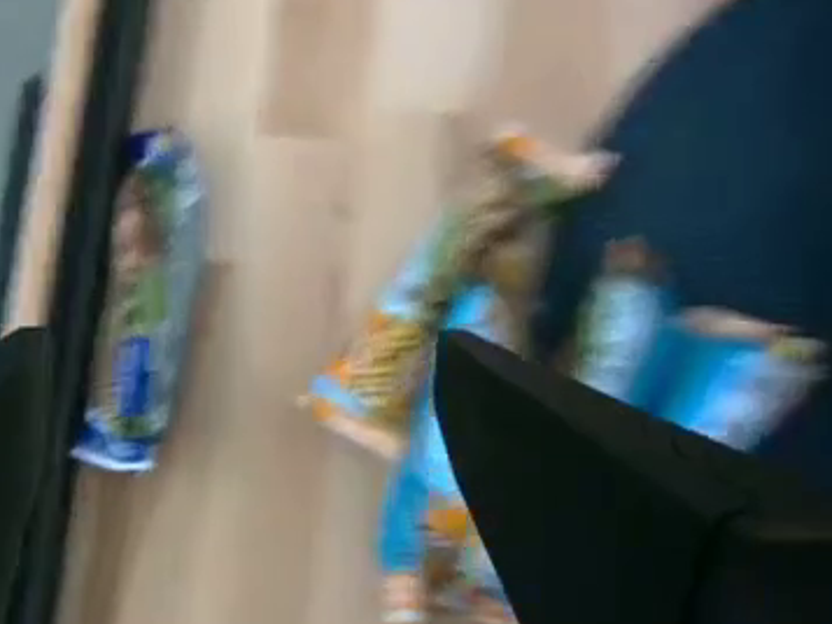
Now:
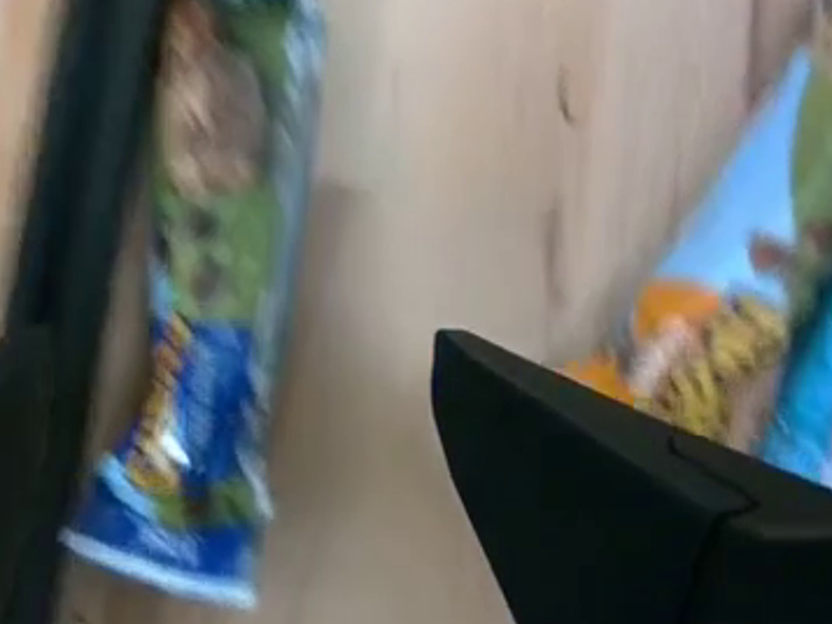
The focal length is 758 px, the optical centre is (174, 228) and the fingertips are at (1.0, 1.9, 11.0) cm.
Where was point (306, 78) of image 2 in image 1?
[193, 207]
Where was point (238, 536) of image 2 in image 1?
[148, 440]
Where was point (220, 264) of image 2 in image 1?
[138, 308]
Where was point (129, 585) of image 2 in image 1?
[104, 472]
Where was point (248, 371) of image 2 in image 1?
[149, 360]
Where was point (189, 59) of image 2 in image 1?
[127, 206]
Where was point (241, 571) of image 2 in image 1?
[150, 456]
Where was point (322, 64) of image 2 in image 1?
[207, 196]
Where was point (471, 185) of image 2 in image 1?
[290, 258]
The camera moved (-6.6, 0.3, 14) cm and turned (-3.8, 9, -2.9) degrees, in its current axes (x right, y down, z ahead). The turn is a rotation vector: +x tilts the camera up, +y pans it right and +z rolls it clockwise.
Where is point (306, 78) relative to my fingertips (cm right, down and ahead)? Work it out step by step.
Match in image 1: (193, 207)
Lens distortion: small
Without the rotation = (193, 207) rotated by (3.8, -9, 2.9) degrees = (76, 154)
Shift in x = 76 - 306 = -230 px
Pixels from centre = 76 - 174 = -98 px
Depth = (focal length * move right - pixels from centre * move ahead) / shift = (758 * (-6.6) - (-98) * 14) / (-230) = (-5002.8 - (-1372)) / (-230) = -3630.8 / (-230) = 15.8 cm
Right of the camera = (x - centre x) * depth / focal length = (306 - 174) * 15.8 / 758 = 2.8 cm
Down from the camera = (y - centre y) * depth / focal length = (78 - 228) * 15.8 / 758 = -3.1 cm
From the fingertips = (right, down, depth) - fingertips = (2.8, -3.1, 15.8) - (1.0, 1.9, 11.0) = (1.8, -5.0, 4.8) cm
Between the fingers? no
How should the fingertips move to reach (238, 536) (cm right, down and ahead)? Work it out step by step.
Match in image 1: (148, 440)
Lens distortion: small
Without the rotation = (148, 440) rotated by (3.8, -9, 2.9) degrees = (19, 385)
Shift in x = 19 - 238 = -219 px
Pixels from centre = 19 - 174 = -155 px
Depth = (focal length * move right - pixels from centre * move ahead) / shift = (758 * (-6.6) - (-155) * 14) / (-219) = (-5002.8 - (-2170)) / (-219) = -2832.8 / (-219) = 12.9 cm
Right of the camera = (x - centre x) * depth / focal length = (238 - 174) * 12.9 / 758 = 1.1 cm
Down from the camera = (y - centre y) * depth / focal length = (536 - 228) * 12.9 / 758 = 5.2 cm
From the fingertips = (right, down, depth) - fingertips = (1.1, 5.2, 12.9) - (1.0, 1.9, 11.0) = (0.1, 3.3, 1.9) cm
Between the fingers? no
